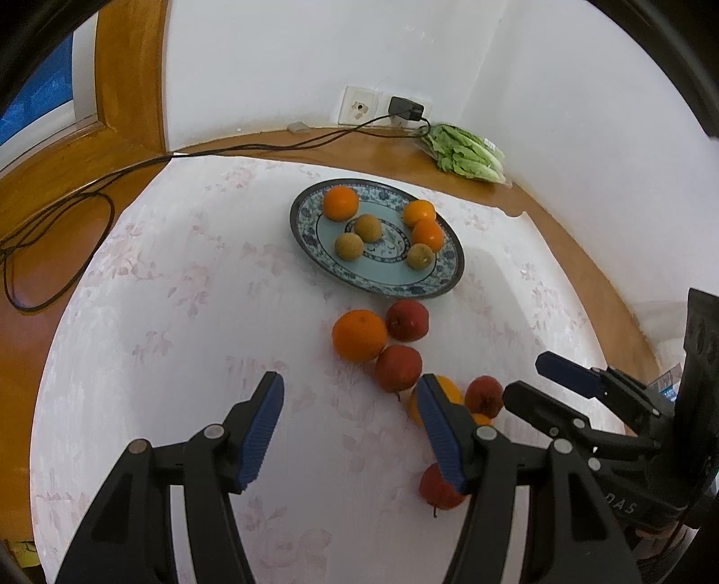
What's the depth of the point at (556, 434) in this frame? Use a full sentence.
Along the camera's viewing axis, the point at (556, 434) is 0.097 m out.

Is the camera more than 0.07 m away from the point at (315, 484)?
yes

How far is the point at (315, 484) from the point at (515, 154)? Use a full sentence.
In the real scene, the point at (315, 484) and the point at (515, 154) are separated by 0.805 m, point to point.

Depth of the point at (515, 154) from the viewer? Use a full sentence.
The z-distance from the camera to the point at (515, 154) is 0.552 m.

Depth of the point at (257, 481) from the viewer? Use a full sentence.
From the lens, the point at (257, 481) is about 0.128 m away.

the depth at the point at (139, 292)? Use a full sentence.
Along the camera's viewing axis, the point at (139, 292) is 0.172 m out.

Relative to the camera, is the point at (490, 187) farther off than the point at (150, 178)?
yes

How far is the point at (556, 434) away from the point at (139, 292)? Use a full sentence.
The point at (556, 434) and the point at (139, 292) sit about 0.288 m from each other.

